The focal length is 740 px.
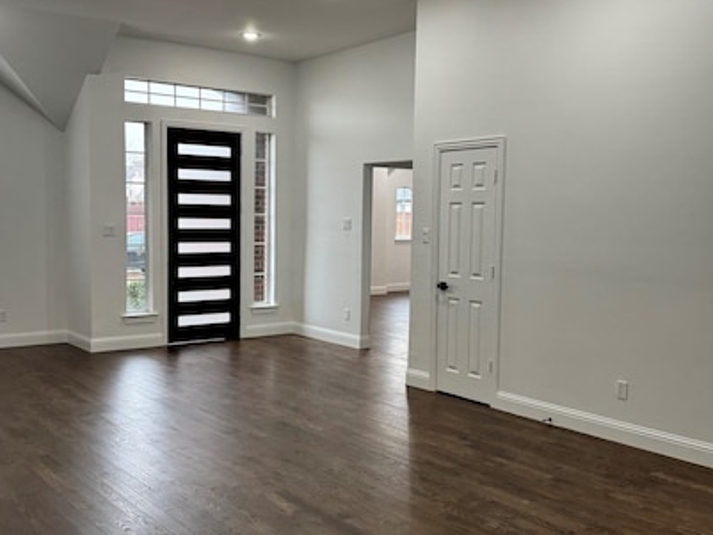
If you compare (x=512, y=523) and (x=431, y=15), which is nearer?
(x=512, y=523)

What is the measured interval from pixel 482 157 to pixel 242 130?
3656 mm

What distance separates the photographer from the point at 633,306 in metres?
4.67

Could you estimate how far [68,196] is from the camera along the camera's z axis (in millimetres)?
7782

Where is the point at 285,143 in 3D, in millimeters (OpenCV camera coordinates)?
(-839, -1465, 8689)

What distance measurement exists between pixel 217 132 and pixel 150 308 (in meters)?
2.07

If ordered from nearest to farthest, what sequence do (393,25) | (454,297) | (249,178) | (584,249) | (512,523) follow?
(512,523)
(584,249)
(454,297)
(393,25)
(249,178)

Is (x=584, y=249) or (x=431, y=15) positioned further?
(x=431, y=15)

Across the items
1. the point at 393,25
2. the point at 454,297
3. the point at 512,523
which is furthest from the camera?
the point at 393,25

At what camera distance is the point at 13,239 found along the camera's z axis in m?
7.60

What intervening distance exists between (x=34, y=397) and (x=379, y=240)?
28.6 feet

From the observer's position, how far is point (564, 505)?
3.74 m

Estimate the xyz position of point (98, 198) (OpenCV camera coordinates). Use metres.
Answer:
(-2.59, -0.70, 7.38)

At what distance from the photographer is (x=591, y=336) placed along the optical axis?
4.91 m

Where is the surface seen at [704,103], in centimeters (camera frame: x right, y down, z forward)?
(199, -94, 429)

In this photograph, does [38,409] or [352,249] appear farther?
[352,249]

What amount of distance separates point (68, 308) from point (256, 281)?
6.89 ft

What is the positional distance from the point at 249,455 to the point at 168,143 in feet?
14.5

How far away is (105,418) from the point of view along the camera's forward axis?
5124 millimetres

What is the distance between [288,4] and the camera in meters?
6.21

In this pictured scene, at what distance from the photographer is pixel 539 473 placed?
420cm

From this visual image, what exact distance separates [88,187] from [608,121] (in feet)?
16.5

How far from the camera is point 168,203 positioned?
25.6 feet
